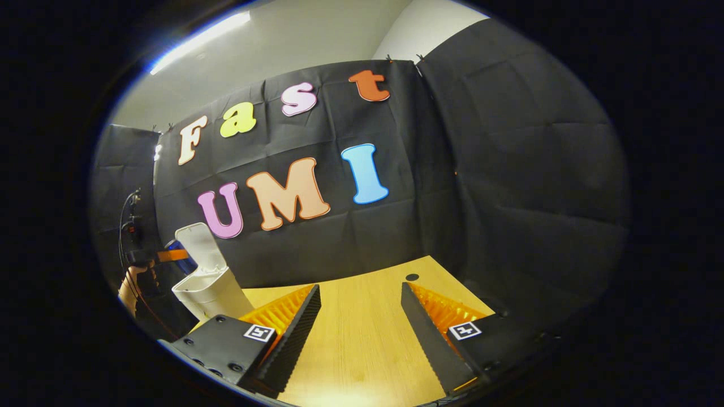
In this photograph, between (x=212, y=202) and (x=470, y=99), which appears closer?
(x=470, y=99)

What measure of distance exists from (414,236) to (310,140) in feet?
2.387

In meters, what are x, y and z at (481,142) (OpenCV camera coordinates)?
(0.555, -0.403, 0.630)

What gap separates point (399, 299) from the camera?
2.013 ft

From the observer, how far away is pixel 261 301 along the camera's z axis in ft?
2.411

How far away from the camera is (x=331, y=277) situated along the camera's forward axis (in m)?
0.897

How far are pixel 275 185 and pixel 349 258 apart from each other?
530 millimetres

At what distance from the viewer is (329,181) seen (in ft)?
2.691

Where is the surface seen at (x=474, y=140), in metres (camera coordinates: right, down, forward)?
(0.541, -0.425, 0.657)

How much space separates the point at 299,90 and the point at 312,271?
112.2 cm

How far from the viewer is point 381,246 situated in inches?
34.66

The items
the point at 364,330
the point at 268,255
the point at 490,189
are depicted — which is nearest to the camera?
the point at 364,330

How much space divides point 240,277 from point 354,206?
2.643ft

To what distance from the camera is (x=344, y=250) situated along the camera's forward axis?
34.43 inches

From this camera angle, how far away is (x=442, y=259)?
91.9 cm

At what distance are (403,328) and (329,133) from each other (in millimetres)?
945

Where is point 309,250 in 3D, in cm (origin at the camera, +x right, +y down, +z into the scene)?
(-23.4, 15.8, 86.5)

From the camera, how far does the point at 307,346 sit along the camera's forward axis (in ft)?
1.419

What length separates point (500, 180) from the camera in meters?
0.605

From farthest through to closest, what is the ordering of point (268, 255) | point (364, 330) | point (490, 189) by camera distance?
point (268, 255) > point (490, 189) > point (364, 330)

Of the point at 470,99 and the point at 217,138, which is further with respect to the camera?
the point at 217,138

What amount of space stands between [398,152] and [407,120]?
0.218m
